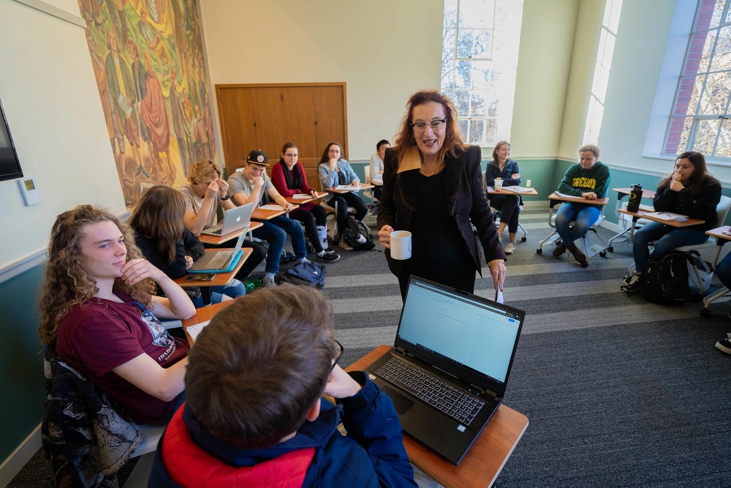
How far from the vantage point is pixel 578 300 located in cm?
314

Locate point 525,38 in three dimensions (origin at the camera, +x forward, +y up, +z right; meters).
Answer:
(5.73, 3.46, 2.70)

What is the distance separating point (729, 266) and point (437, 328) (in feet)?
10.1

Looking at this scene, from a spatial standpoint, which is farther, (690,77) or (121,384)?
(690,77)

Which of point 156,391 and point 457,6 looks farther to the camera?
point 457,6

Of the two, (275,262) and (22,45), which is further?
(275,262)

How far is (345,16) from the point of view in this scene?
550 centimetres

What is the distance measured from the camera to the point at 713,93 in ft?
13.1

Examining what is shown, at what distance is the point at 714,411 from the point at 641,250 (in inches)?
75.8

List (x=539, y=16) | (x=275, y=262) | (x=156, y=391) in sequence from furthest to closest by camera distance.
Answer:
1. (x=539, y=16)
2. (x=275, y=262)
3. (x=156, y=391)

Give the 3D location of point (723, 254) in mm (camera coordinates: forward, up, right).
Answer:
(3262, -105, 3436)

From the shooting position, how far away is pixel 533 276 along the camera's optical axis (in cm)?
368

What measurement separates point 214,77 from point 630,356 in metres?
6.53

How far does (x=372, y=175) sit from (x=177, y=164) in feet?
9.12

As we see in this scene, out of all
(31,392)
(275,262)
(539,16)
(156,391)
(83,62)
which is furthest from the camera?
(539,16)

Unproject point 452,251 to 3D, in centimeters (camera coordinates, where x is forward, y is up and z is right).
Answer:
(153, -4, 39)

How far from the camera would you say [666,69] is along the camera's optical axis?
4.31m

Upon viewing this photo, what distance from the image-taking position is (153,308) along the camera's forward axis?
4.90 ft

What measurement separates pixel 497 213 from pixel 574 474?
3962 millimetres

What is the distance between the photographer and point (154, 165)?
3.53 metres

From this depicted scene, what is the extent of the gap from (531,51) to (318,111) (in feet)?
12.4

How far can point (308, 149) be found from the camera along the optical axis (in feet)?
20.2

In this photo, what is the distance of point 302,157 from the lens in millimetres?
6184
